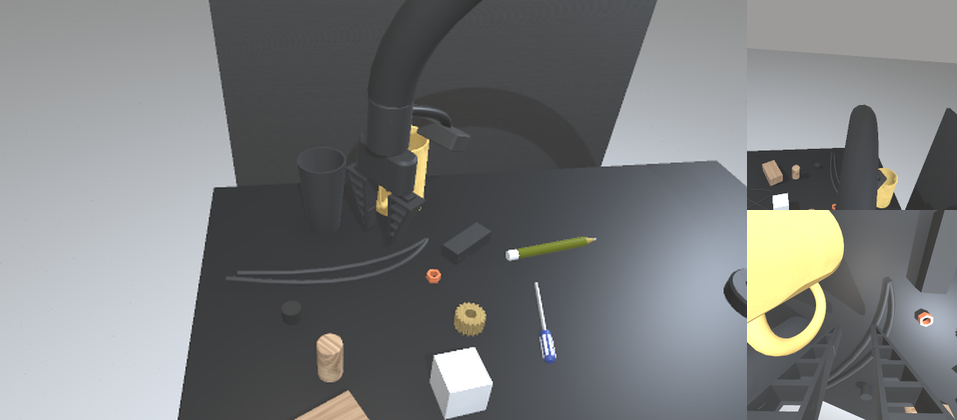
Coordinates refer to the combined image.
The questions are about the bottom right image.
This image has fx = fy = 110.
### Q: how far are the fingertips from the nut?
Approx. 9.5 cm.

